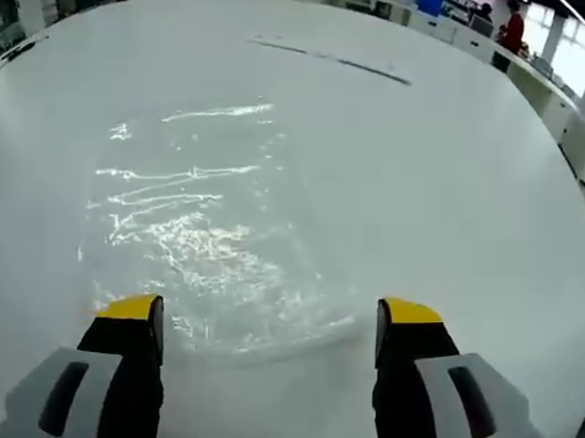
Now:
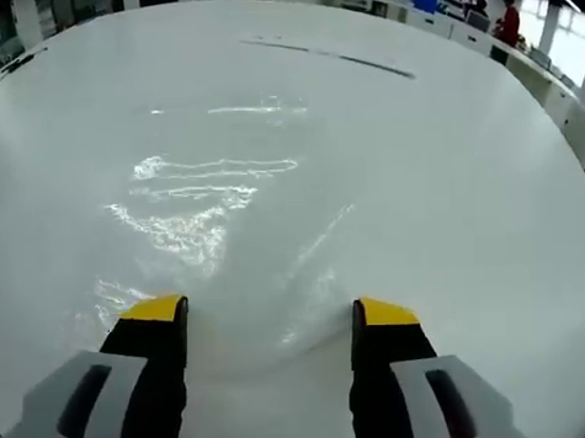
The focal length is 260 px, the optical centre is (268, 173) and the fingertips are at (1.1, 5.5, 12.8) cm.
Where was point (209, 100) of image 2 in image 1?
[208, 98]
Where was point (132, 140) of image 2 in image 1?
[130, 136]
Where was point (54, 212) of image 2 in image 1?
[54, 205]
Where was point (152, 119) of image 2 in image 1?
[149, 116]
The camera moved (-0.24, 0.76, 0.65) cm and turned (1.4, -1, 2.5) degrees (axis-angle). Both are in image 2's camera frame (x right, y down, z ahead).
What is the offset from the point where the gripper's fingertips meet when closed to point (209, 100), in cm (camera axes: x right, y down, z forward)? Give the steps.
In image 1: (208, 98)
Lens distortion: small
Corrected for the turn = (208, 98) rotated by (-1.4, 1, -2.5) degrees = (210, 108)
Shift in y = 108 − 100 = 8 px, too small to triangulate
Estimated depth ≈ 26.2 cm
Right of the camera ≈ -6.2 cm
Down from the camera ≈ -7.8 cm
Offset = (right, down, depth) − fingertips = (-6.2, -7.8, 26.2) − (1.1, 5.5, 12.8) = (-7.3, -13.3, 13.4) cm
Is that point where the fingertips would close? no
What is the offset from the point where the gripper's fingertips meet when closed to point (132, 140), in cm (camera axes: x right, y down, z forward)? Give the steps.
In image 1: (130, 136)
Lens distortion: too large to triangulate
Estimated depth ≈ 21.5 cm
Right of the camera ≈ -12.6 cm
Down from the camera ≈ -3.1 cm
Offset = (right, down, depth) − fingertips = (-12.6, -3.1, 21.5) − (1.1, 5.5, 12.8) = (-13.7, -8.6, 8.7) cm
Is that point where the fingertips would close? no
